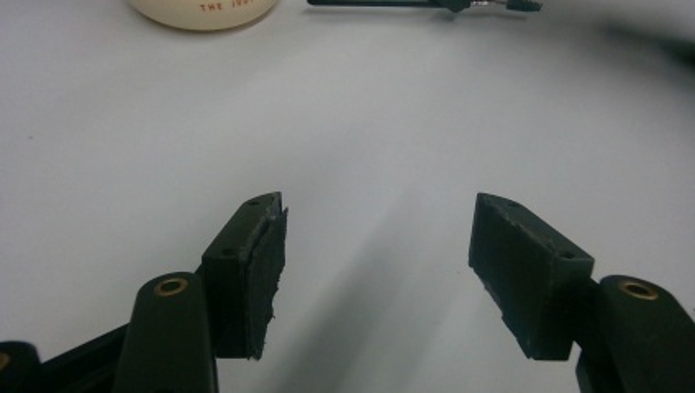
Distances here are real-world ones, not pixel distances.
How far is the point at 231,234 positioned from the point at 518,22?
277mm

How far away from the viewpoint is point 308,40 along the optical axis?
0.22 metres

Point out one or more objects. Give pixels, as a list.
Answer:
- cup (204, 9)

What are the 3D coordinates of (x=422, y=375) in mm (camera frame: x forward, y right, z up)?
(131, 28, -67)

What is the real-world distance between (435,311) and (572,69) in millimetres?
202

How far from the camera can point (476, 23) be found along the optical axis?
0.25 metres

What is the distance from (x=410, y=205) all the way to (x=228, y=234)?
10.8cm

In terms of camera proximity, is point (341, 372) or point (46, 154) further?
point (46, 154)

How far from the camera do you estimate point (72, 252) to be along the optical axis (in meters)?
0.14

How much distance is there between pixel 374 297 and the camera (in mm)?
144

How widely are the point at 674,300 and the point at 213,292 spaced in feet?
0.27

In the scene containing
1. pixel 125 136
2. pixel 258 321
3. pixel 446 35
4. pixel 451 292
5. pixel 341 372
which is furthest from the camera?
pixel 446 35

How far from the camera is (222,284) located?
0.07 m

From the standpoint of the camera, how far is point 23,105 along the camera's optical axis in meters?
0.17

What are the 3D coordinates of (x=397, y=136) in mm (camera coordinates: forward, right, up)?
(190, 28, 32)

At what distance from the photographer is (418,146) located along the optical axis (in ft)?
0.62

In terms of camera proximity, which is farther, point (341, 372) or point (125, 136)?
point (125, 136)

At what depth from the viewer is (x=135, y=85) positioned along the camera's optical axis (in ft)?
0.62
